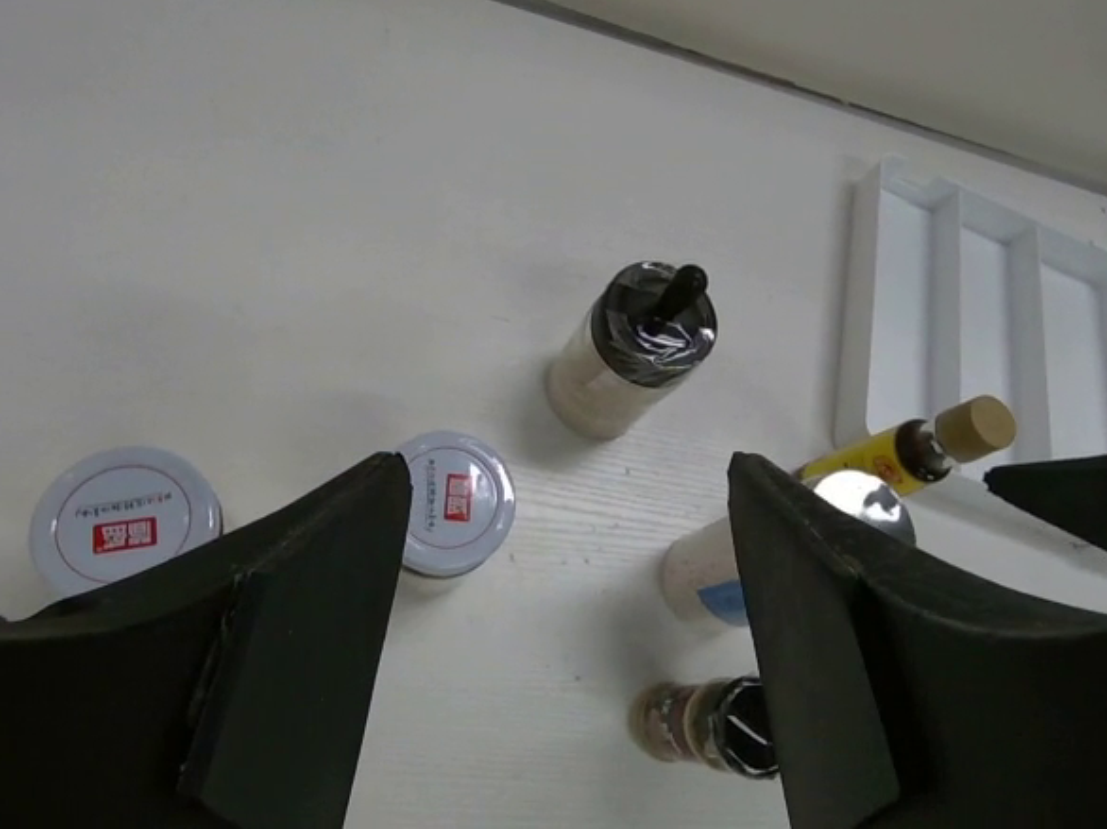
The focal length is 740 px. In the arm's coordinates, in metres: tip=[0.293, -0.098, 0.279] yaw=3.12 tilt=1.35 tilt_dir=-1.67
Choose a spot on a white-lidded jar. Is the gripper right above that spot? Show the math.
White-lidded jar: pixel (127, 508)
Spot straight below the gripper: (418, 631)
Offset right in the picture ≈ -0.121 m
Offset up in the picture ≈ 0.027 m
Picture right, in the arm's axes = (cos(yaw), sin(yaw)) = (cos(3.12), sin(3.12)) = (-1.000, 0.022)
Picture up, in the arm's axes = (-sin(yaw), cos(yaw)) = (-0.022, -1.000)
Move = offset right × picture right + offset up × picture up = -0.121 × (-1.000, 0.022) + 0.027 × (-0.022, -1.000) = (0.120, -0.030) m
Target = tip + move = (0.293, -0.098) + (0.120, -0.030) = (0.413, -0.128) m
Length of the move = √(0.120² + (-0.030)²) = 0.124 m
Lined up (within 0.02 m)? 0.124 ≥ 0.02, so no
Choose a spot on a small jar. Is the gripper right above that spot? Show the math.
Small jar: pixel (701, 588)
Spot straight below the gripper: (418, 631)
Offset right in the picture ≈ 0.140 m
Offset up in the picture ≈ 0.021 m
Picture right, in the arm's axes = (cos(yaw), sin(yaw)) = (cos(3.12), sin(3.12)) = (-1.000, 0.022)
Picture up, in the arm's axes = (-sin(yaw), cos(yaw)) = (-0.022, -1.000)
Move = offset right × picture right + offset up × picture up = 0.140 × (-1.000, 0.022) + 0.021 × (-0.022, -1.000) = (-0.140, -0.018) m
Target = tip + move = (0.293, -0.098) + (-0.140, -0.018) = (0.153, -0.116) m
Length of the move = √((-0.140)² + (-0.018)²) = 0.141 m
Lined up (within 0.02 m)? 0.141 ≥ 0.02, so no
